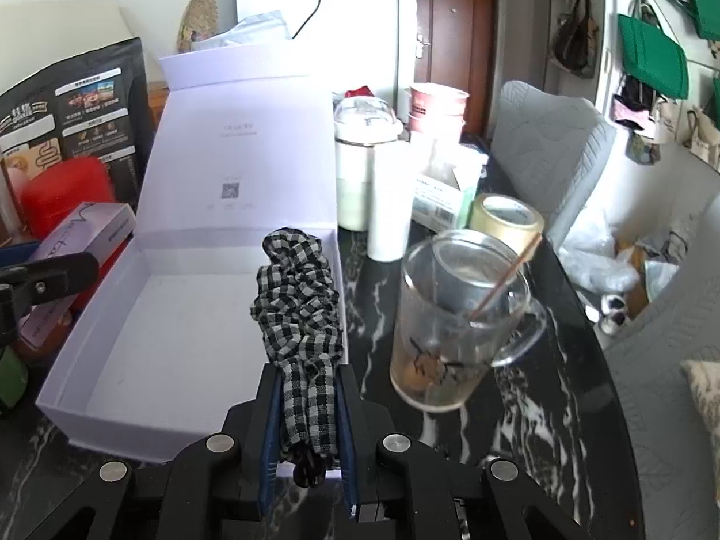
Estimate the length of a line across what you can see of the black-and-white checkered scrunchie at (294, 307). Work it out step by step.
Physical size ≈ 2.6 cm
Opposite edges: (266, 352), (342, 344)
Size in pixels = sqrt((342 - 266)^2 + (352 - 344)^2) = 76 px
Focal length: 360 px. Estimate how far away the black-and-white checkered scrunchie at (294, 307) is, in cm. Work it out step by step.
Depth = focal length * physical size / size in pixels = 360 * 2.6 / 76 = 12.3 cm
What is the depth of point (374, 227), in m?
0.388
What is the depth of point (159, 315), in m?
0.339
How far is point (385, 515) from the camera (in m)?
0.063
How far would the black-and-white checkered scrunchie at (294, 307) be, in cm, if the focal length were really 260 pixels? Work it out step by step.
Depth = focal length * physical size / size in pixels = 260 * 2.6 / 76 = 8.9 cm
